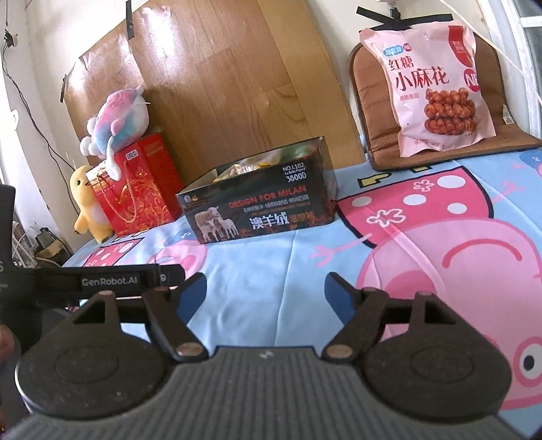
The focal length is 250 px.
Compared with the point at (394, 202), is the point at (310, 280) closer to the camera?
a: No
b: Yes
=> b
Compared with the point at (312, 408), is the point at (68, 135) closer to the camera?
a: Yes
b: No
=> b
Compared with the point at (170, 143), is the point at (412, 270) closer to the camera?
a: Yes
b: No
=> a
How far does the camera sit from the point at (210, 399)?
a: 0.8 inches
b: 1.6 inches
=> b
